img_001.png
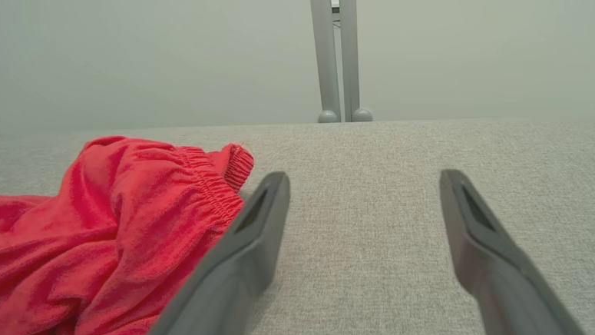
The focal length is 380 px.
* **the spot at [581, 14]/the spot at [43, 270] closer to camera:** spot at [43, 270]
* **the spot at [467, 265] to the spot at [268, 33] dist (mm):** 674
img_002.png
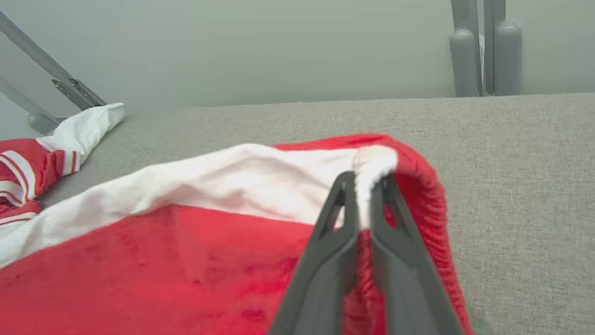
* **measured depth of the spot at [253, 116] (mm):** 445
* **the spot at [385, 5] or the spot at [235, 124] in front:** spot at [235, 124]
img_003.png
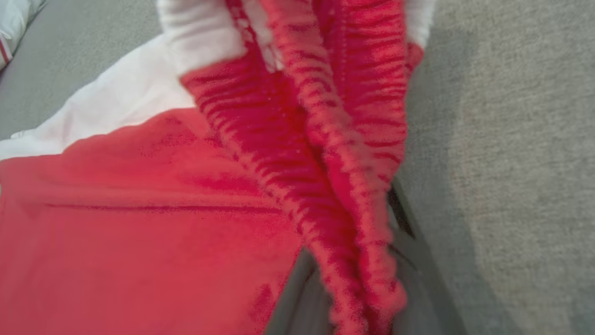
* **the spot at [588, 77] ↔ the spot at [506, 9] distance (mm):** 32
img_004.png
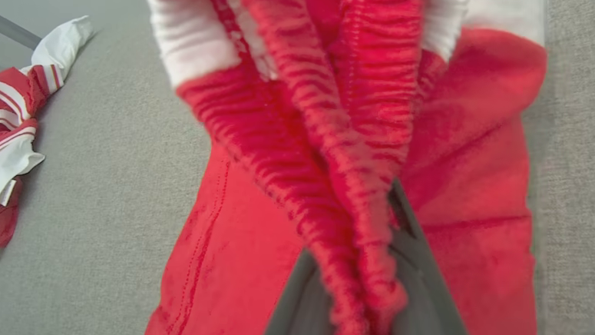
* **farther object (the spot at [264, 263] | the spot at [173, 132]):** spot at [173, 132]
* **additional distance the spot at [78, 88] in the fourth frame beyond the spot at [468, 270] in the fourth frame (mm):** 314
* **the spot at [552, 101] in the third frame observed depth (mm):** 91
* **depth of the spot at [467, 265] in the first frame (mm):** 81
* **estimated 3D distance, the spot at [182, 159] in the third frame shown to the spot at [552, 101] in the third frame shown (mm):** 133
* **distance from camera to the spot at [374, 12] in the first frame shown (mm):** 646
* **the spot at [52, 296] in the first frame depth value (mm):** 195
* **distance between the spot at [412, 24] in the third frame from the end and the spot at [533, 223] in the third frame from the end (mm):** 441
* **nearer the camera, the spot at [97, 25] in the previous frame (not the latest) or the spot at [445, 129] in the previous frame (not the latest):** spot at [445, 129] in the previous frame (not the latest)
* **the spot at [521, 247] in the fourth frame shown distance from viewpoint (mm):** 138
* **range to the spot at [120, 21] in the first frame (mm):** 722
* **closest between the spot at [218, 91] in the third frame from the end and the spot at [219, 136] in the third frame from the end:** spot at [219, 136] in the third frame from the end
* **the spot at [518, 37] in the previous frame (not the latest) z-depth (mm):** 100
